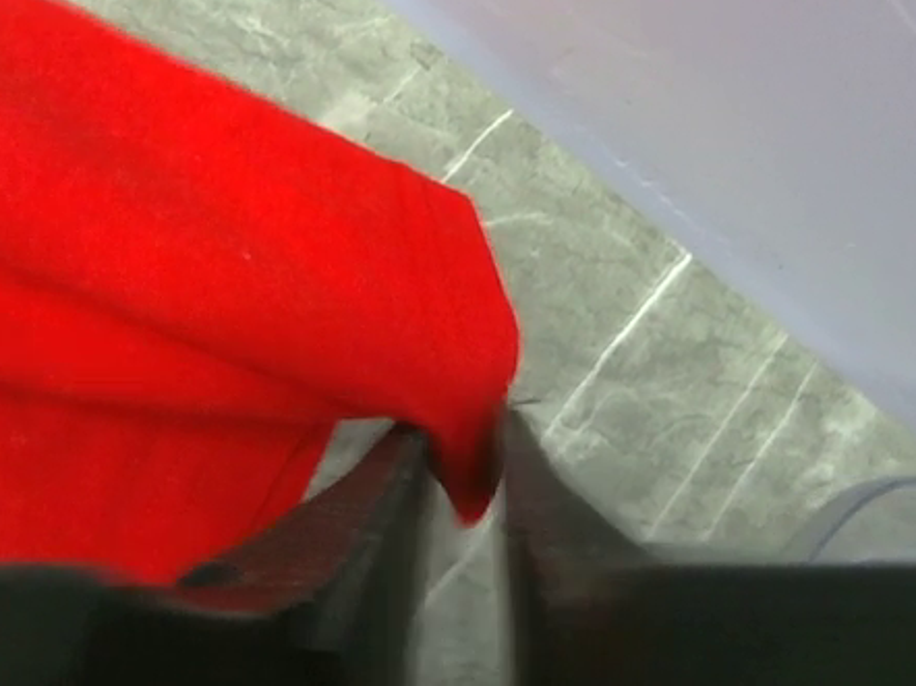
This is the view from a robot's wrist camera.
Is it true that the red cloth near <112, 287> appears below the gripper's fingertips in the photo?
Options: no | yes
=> no
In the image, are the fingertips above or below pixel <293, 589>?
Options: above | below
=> above
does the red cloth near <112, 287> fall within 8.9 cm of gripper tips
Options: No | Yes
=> Yes
